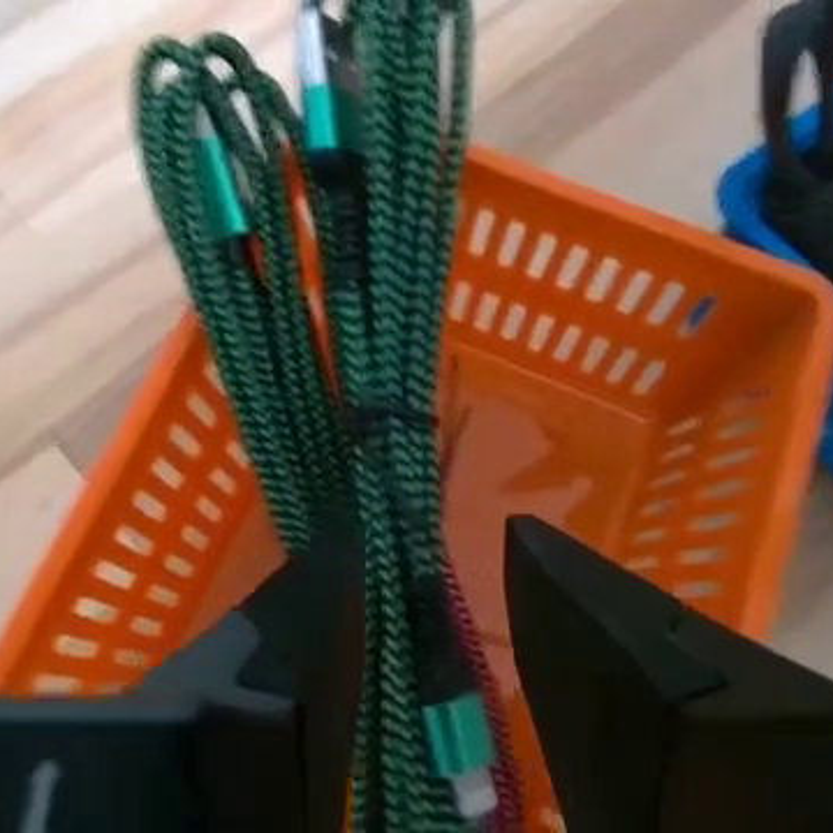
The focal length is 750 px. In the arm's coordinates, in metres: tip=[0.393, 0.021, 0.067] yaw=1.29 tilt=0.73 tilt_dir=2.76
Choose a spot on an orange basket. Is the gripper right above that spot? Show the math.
Orange basket: pixel (644, 373)
Going straight down, the gripper lands at: (434, 562)
Error right in the image ≈ 0.060 m
Error up in the image ≈ 0.055 m
Image right, in the arm's axes = (cos(yaw), sin(yaw)) = (cos(1.29), sin(1.29)) = (0.277, 0.961)
Image up, in the arm's axes = (-sin(yaw), cos(yaw)) = (-0.961, 0.277)
Move = error right × image right + error up × image up = 0.060 × (0.277, 0.961) + 0.055 × (-0.961, 0.277) = (-0.036, 0.073) m
New position = tip + move = (0.393, 0.021) + (-0.036, 0.073) = (0.357, 0.094) m
Distance to move = √((-0.036)² + 0.073²) = 0.081 m
Lined up (within 0.02 m)? 0.081 ≥ 0.02, so no
